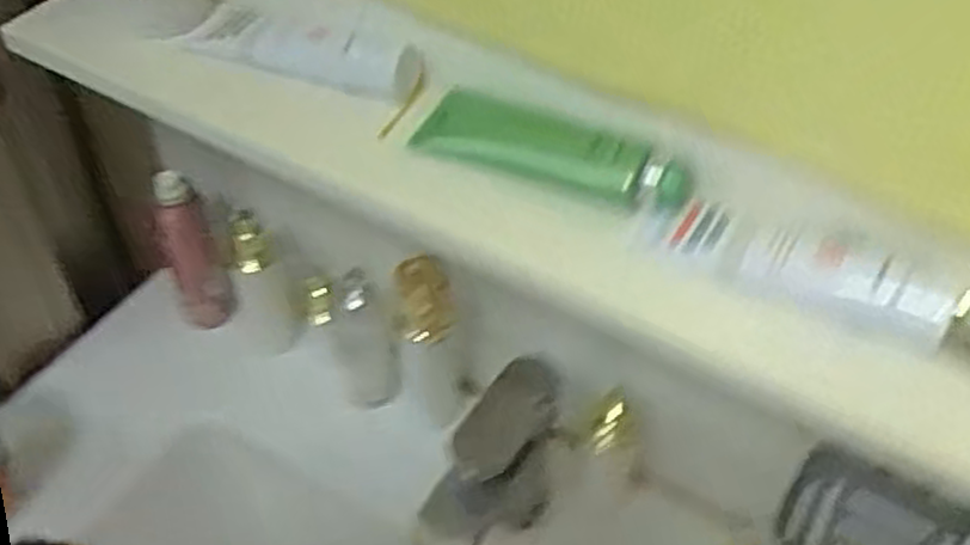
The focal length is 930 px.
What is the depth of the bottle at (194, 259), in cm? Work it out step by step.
Edge pixels: (169, 170), (215, 328)
Real span ≈ 14.1 cm
Apparent span = √((215 - 169)² + (328 - 170)²) = 165 px
Distance = focal length · real span / apparent span = 930 · 14.1 / 165 = 79.5 cm
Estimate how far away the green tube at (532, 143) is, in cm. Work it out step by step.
Edge pixels: (423, 119), (692, 193)
Real span ≈ 15.5 cm
Apparent span = √((692 - 423)² + (193 - 119)²) = 279 px
Distance = focal length · real span / apparent span = 930 · 15.5 / 279 = 51.7 cm
